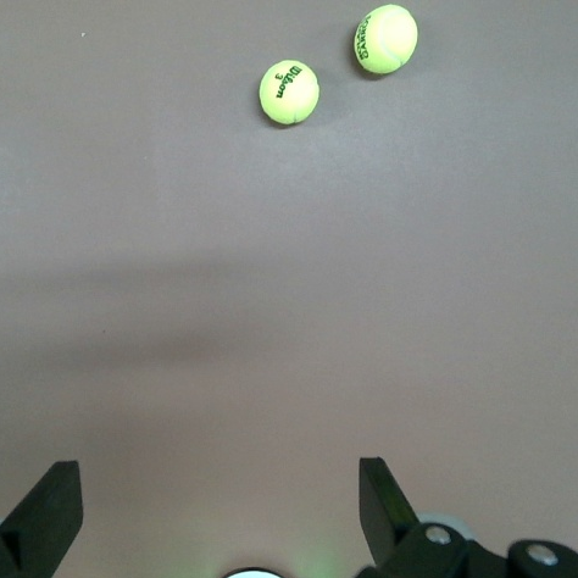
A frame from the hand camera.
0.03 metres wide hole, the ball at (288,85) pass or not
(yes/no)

No.

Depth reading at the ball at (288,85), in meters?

0.518 metres.

